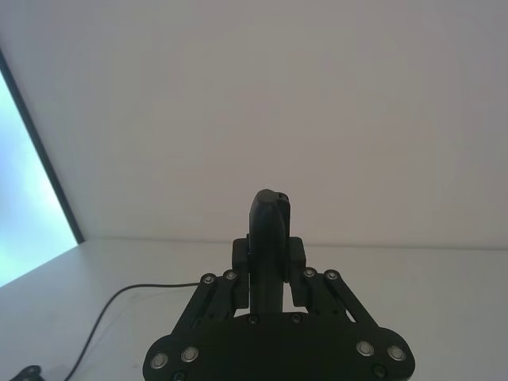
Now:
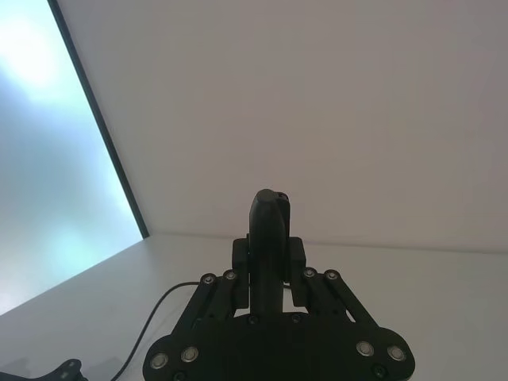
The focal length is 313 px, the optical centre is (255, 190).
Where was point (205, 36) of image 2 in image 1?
[147, 47]
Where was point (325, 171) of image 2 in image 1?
[261, 178]
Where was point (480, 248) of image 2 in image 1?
[385, 241]
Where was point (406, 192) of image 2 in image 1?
[328, 196]
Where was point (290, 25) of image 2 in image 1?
[230, 46]
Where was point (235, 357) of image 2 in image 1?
on the gripper
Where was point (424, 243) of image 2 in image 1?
[343, 238]
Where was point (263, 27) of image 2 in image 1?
[204, 45]
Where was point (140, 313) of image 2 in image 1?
[85, 319]
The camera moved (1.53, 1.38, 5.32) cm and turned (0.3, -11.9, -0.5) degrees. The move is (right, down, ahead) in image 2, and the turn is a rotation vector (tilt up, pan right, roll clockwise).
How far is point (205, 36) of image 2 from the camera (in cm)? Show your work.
In image 1: (147, 47)
Lens distortion: small
Corrected for the turn = (147, 47) rotated by (-0.3, 11.9, 0.5) degrees = (217, 55)
Disparity in y = 55 - 36 = 19 px
Pixels from centre = 55 - 190 = -135 px
Depth = (focal length * move down - pixels from centre * move ahead) / disparity = (313 * 1.38 - (-135) * 5.32) / 19 = (431.94 - (-718.2)) / 19 = 1150.14 / 19 = 60.5 cm
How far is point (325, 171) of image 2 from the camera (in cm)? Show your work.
In image 1: (261, 178)
Lens distortion: small
Corrected for the turn = (261, 178) rotated by (-0.3, 11.9, 0.5) degrees = (327, 180)
Disparity in y = 180 - 171 = 9 px, too small to triangulate
Depth ~ 57.2 cm
